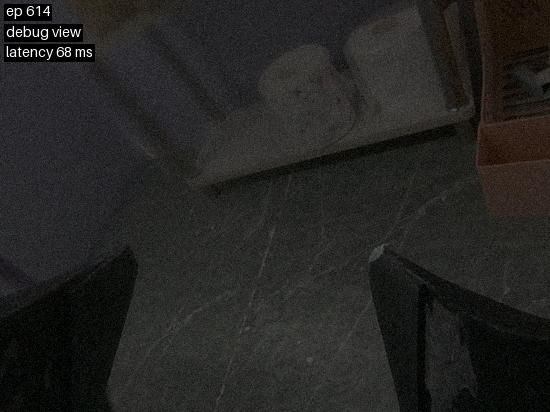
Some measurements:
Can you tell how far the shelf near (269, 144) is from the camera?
Close to 691 mm.
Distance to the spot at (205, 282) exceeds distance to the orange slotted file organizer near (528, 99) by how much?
It's 110 mm farther away.
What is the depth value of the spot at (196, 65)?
Close to 824 mm.
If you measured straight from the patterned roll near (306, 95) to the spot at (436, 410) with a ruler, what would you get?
roughly 487 mm
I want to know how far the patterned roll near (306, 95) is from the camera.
Estimated at 541 mm.
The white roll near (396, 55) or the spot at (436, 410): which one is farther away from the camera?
The farther one is the white roll near (396, 55).
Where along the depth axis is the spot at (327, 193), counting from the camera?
Estimated at 637 mm.
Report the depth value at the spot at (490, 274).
I'd estimate 429 mm.
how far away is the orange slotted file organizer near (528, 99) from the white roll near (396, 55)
200 mm or so.
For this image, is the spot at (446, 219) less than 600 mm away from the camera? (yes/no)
Yes
